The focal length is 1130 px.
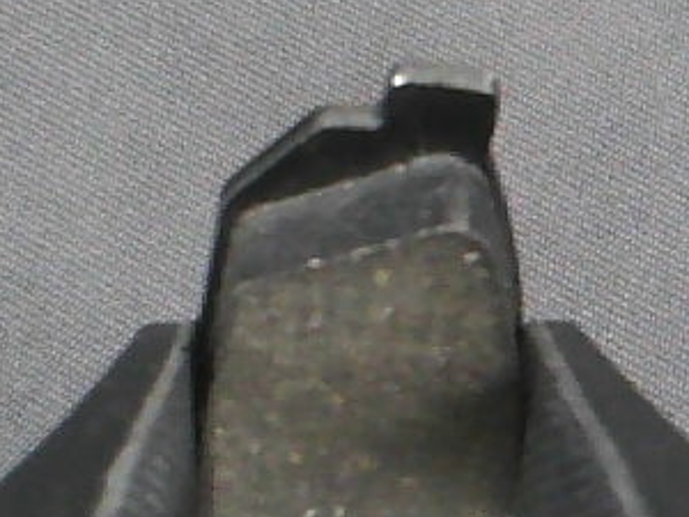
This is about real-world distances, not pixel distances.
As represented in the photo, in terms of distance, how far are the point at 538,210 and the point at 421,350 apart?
224 millimetres

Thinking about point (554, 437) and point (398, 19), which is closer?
point (554, 437)

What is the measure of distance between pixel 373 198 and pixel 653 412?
33 millimetres

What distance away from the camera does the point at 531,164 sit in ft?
1.091

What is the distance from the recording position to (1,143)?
1.092 ft

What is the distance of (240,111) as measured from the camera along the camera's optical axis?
33.5 cm

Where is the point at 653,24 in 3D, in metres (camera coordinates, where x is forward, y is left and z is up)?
(0.339, -0.094, 0.071)

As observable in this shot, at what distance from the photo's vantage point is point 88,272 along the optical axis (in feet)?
1.076

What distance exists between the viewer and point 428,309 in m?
0.111

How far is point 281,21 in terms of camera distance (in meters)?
0.339

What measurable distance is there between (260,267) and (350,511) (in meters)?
0.029

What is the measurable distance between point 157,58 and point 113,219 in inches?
1.96

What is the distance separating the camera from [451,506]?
0.121 meters

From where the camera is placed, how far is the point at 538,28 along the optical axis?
339 mm

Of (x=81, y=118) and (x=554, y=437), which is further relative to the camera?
(x=81, y=118)

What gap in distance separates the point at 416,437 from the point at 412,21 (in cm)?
24.0

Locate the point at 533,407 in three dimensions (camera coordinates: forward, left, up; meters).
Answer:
(0.114, -0.019, -0.015)

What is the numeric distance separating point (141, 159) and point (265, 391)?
228mm

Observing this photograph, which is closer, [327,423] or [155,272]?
[327,423]

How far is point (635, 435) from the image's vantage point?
0.094m

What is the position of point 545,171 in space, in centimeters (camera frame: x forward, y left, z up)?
(33.2, -5.9, 2.6)
